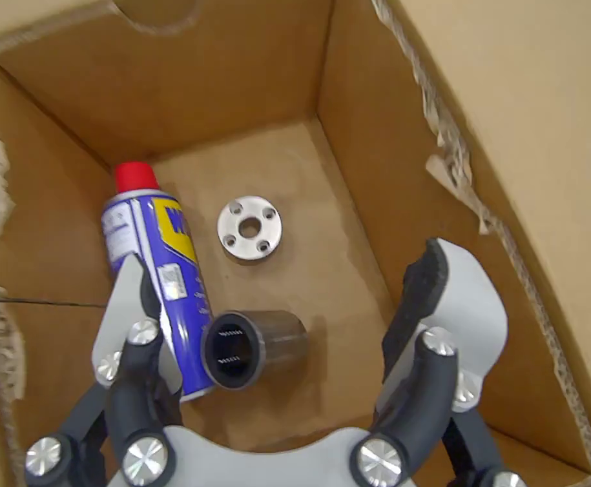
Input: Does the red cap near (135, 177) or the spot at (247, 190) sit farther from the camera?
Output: The spot at (247, 190)
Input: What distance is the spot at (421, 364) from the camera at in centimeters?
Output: Roughly 7.3 centimetres
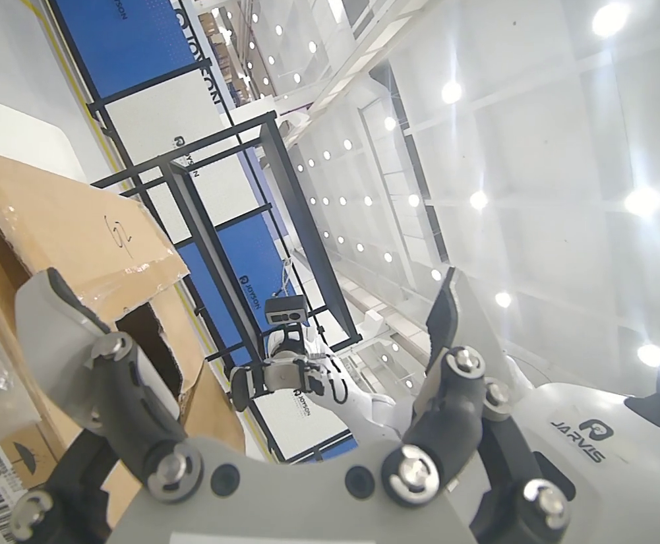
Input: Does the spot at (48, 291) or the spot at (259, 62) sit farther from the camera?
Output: The spot at (259, 62)
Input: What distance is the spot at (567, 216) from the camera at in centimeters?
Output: Roughly 457.1 centimetres
